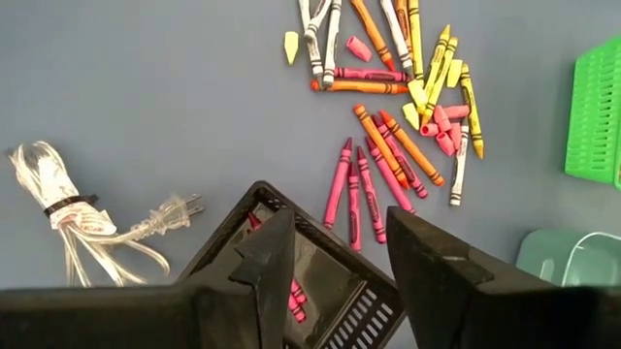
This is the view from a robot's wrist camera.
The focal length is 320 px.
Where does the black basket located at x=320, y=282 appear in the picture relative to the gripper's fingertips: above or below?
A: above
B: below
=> B
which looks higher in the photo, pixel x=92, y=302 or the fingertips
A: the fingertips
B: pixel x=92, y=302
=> A
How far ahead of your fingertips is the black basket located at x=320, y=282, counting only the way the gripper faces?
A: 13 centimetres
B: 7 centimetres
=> A
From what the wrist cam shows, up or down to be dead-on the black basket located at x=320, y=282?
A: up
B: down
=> B
